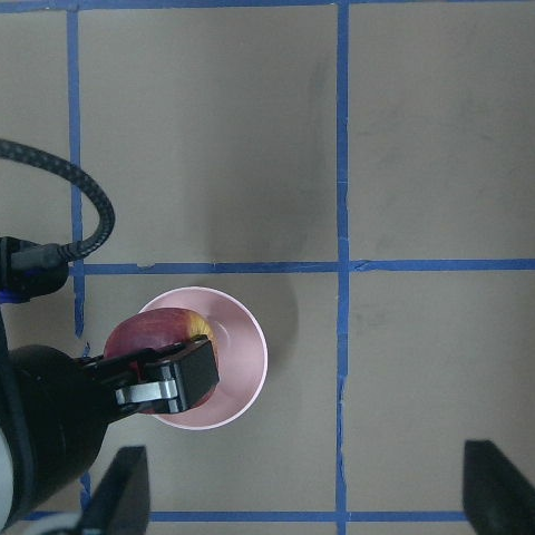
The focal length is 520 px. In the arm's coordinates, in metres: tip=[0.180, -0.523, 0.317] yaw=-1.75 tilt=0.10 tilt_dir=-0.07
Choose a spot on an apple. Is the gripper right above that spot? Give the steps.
Apple: at (162, 328)
Going straight down, the gripper lands at: (284, 330)
Error right in the image ≈ -0.078 m
Error up in the image ≈ 0.022 m
Image right, in the arm's axes = (cos(yaw), sin(yaw)) = (cos(-1.75), sin(-1.75)) = (-0.178, -0.984)
Image up, in the arm's axes = (-sin(yaw), cos(yaw)) = (0.984, -0.178)
Move = error right × image right + error up × image up = -0.078 × (-0.178, -0.984) + 0.022 × (0.984, -0.178) = (0.036, 0.073) m
New position = tip + move = (0.180, -0.523) + (0.036, 0.073) = (0.216, -0.450) m
Length of the move = √(0.036² + 0.073²) = 0.081 m
Lined up (within 0.02 m)? 0.081 ≥ 0.02, so no
